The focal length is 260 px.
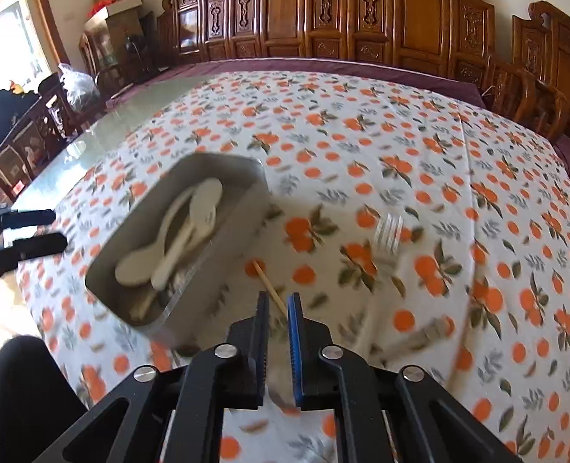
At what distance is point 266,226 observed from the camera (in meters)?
0.284

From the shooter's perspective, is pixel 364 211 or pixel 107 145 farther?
pixel 107 145

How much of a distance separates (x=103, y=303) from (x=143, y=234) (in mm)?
95

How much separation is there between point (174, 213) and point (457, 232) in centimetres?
32.5

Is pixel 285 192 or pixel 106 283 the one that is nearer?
pixel 106 283

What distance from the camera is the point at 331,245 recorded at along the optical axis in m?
0.259

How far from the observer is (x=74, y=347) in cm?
20.5

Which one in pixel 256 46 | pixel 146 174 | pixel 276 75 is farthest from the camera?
pixel 256 46

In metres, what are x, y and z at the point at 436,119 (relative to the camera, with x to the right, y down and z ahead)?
(0.295, -0.219, 0.410)

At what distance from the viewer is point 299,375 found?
0.072m

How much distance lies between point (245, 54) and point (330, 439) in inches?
64.97

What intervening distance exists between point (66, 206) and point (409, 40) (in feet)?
4.507

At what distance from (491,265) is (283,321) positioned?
0.230m

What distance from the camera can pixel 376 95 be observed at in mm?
484

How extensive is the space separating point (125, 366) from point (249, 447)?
14.1 centimetres

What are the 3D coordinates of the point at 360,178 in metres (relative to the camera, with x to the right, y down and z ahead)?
(0.096, -0.068, 0.317)

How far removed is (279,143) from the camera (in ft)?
1.270

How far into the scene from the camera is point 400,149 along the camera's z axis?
1.150 feet

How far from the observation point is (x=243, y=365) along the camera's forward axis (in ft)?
0.250

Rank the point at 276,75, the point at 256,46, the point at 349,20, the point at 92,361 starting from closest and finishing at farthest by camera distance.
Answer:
the point at 92,361 < the point at 276,75 < the point at 349,20 < the point at 256,46

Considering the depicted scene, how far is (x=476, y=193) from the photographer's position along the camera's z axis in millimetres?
283

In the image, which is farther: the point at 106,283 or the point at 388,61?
the point at 388,61

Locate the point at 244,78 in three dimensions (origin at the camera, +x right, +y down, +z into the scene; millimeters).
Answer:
(-112, -435, 642)
